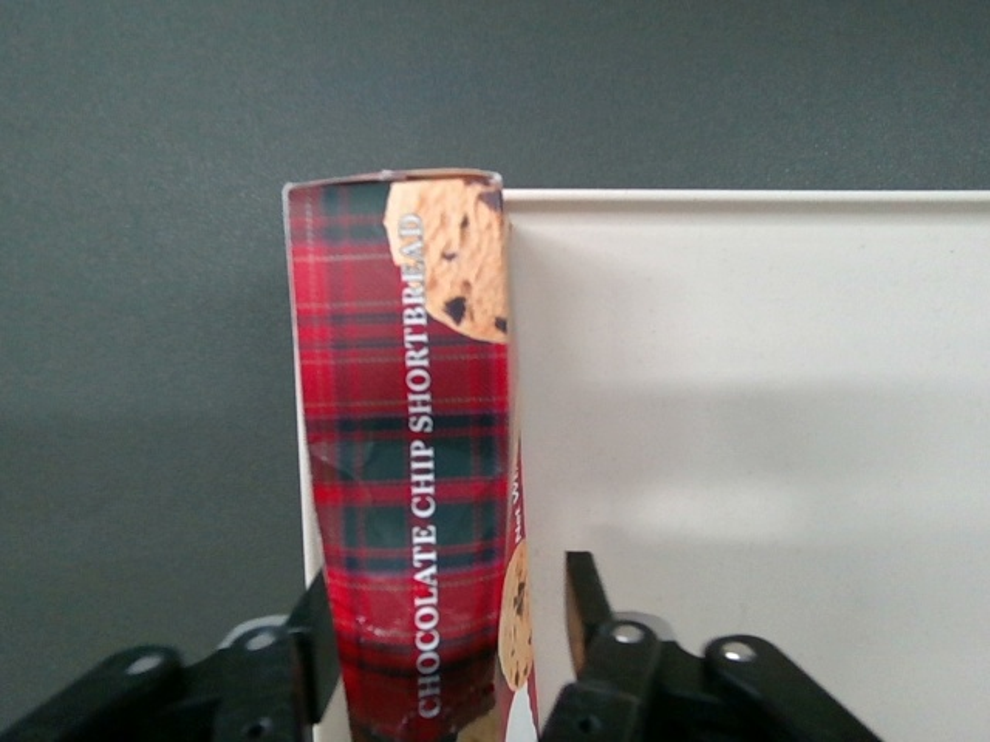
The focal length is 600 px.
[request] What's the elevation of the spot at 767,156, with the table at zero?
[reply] The spot at 767,156 is 0 mm above the table.
